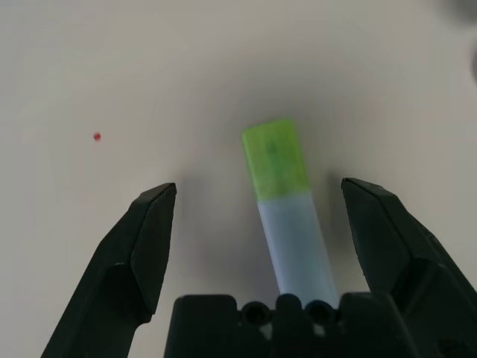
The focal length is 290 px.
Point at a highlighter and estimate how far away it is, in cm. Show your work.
Position in the image: (285, 212)
Opposite edges: (262, 223), (315, 210)
Apparent span = √((315 - 262)² + (223 - 210)²) = 55 px
True span ≈ 2.5 cm
Distance from the camera = focal length · true span / apparent span = 290 · 2.5 / 55 = 13.2 cm
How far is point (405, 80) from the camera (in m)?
0.132
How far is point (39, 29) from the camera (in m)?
0.167
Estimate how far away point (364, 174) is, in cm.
13.3
